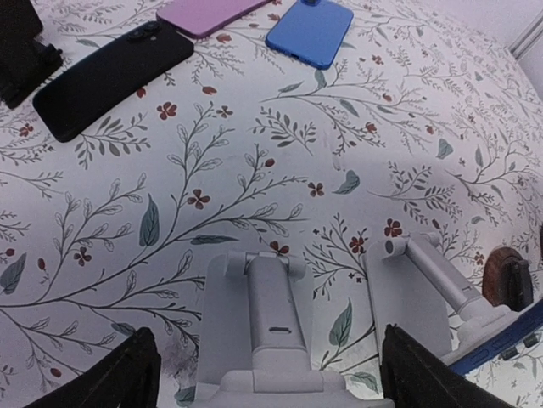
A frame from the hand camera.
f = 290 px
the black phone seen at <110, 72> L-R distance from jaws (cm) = left: 13.7
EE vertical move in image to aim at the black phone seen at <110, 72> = up
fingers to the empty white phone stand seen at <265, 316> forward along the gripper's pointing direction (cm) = 1.6
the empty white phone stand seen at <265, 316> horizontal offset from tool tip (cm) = left: 0.2
